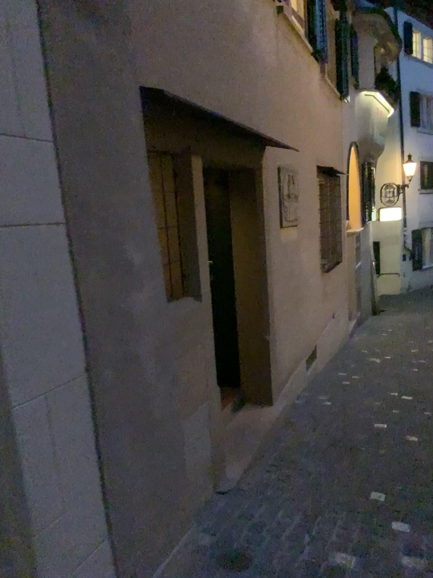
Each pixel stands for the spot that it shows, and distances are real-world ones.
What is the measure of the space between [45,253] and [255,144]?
2794 millimetres

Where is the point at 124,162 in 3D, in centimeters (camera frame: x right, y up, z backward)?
(-28, 37, -150)

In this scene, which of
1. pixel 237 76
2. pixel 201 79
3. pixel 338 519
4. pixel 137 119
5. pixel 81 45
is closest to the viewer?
pixel 81 45

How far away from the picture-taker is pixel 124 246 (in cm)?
148

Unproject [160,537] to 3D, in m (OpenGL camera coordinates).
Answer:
(-0.18, -0.85, -1.60)

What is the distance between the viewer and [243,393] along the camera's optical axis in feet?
14.4

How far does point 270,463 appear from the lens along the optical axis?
348cm

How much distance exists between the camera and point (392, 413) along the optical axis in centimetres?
460

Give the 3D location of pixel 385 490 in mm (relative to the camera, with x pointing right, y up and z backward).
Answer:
(1085, -1321, -3066)

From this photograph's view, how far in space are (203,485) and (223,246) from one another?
2.63 metres

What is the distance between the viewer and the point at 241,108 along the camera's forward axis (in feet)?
12.1

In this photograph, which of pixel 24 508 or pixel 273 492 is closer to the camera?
pixel 24 508

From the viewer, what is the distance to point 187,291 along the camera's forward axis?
112 inches

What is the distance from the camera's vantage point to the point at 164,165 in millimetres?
2766

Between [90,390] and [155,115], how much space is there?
5.23ft

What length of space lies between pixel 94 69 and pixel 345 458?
3174mm

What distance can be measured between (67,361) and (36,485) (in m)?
0.30

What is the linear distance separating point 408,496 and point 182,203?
2.27 meters

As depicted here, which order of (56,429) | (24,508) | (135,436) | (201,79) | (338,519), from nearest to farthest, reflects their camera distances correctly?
(24,508)
(56,429)
(135,436)
(338,519)
(201,79)

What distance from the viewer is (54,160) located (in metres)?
1.22

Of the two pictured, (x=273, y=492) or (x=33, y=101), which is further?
(x=273, y=492)

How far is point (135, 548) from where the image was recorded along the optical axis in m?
1.46

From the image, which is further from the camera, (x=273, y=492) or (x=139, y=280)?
(x=273, y=492)
